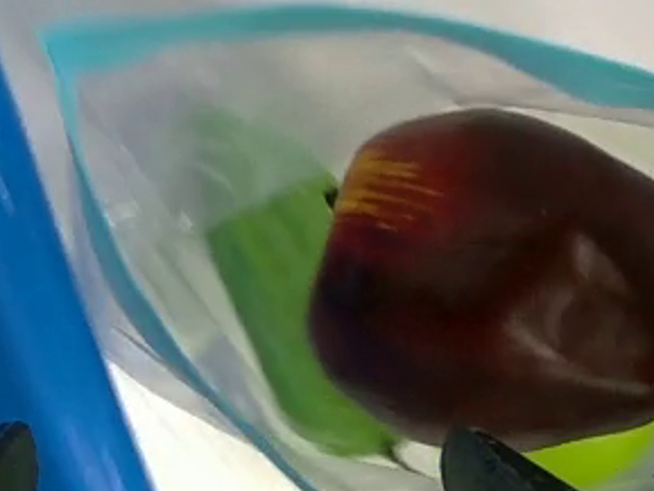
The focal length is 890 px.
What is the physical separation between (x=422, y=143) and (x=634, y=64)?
0.868 feet

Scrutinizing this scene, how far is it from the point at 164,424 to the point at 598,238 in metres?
0.19

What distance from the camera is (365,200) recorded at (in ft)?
0.64

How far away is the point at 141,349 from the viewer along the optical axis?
312 mm

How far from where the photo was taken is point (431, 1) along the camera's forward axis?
1.193 feet

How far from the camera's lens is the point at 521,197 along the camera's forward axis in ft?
0.60

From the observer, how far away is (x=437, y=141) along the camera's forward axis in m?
0.20

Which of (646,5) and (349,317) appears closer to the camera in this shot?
(349,317)

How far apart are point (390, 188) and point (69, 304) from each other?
0.07m

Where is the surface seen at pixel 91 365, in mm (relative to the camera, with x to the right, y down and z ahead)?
(-49, 25, 179)

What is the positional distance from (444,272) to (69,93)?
0.16 meters

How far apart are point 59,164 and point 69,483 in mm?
141

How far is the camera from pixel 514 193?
18.5 cm

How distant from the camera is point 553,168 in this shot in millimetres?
189

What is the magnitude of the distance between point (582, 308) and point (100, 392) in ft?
0.33

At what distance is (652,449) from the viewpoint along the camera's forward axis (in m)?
0.19

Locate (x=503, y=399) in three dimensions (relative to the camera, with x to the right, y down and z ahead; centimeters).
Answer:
(3.6, 3.1, 18.0)

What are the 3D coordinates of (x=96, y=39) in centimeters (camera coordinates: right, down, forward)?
(-7.6, -6.7, 29.2)

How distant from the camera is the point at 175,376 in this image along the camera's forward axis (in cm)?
31.6
